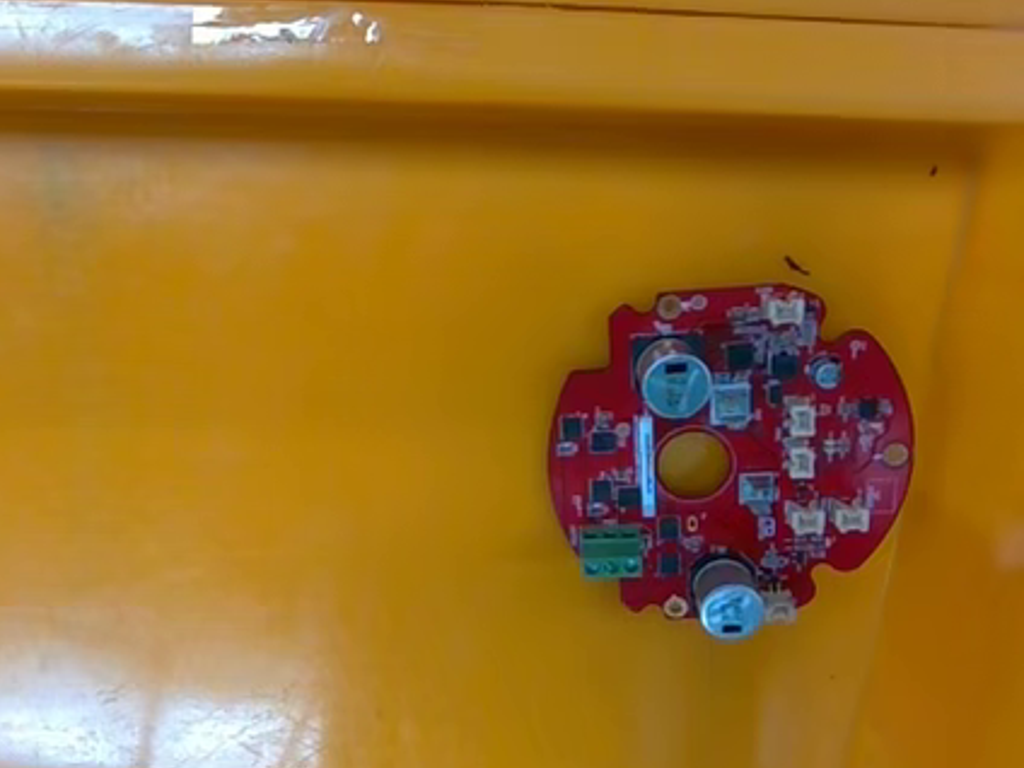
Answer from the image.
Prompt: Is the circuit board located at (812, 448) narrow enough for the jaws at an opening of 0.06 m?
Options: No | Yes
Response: No

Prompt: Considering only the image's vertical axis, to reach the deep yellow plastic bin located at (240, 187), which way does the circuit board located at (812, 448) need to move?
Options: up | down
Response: up

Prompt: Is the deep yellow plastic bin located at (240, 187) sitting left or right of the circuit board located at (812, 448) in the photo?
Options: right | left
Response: left

